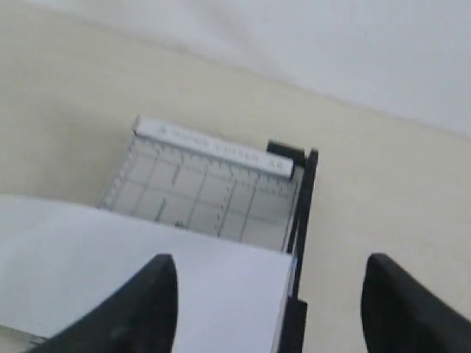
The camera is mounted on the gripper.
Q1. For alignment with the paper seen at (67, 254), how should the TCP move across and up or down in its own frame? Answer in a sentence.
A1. It's 172 mm left and 121 mm down in the gripper's frame.

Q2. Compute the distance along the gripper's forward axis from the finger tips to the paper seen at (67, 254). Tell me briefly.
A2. 215 mm or so.

